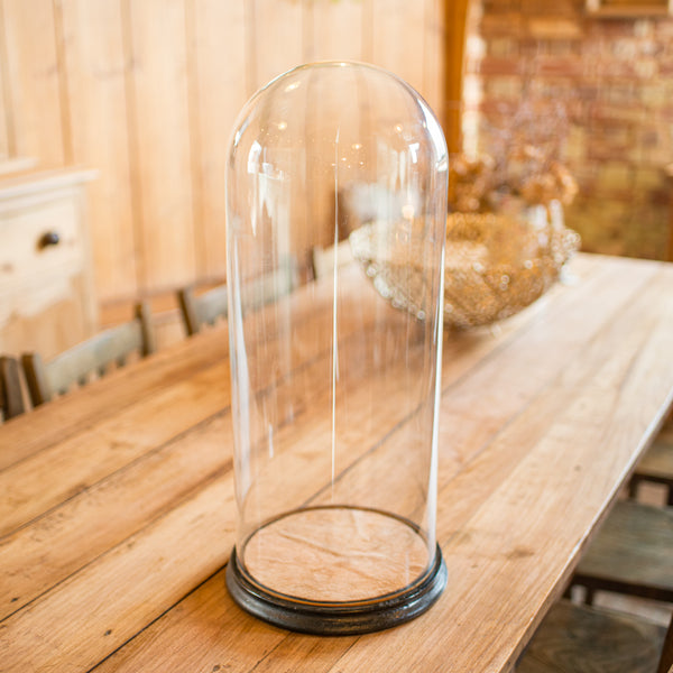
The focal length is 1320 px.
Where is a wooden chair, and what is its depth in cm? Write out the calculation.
Pixel: (89, 357)
Opposite edges: (28, 387), (151, 326)
Apparent size = sqrt((151 - 28)^2 + (387 - 326)^2) = 137 px
Real size ≈ 21.4 cm
Depth = focal length * real size / apparent size = 1320 * 21.4 / 137 = 206.2 cm
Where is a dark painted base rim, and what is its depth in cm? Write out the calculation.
Pixel: (334, 610)
Opposite edges: (240, 606), (440, 595)
Apparent size = sqrt((440 - 240)^2 + (606 - 595)^2) = 200 px
Real size ≈ 21.7 cm
Depth = focal length * real size / apparent size = 1320 * 21.7 / 200 = 143.2 cm
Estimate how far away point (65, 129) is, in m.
2.929
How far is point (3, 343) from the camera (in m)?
2.511
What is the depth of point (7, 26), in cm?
268.1
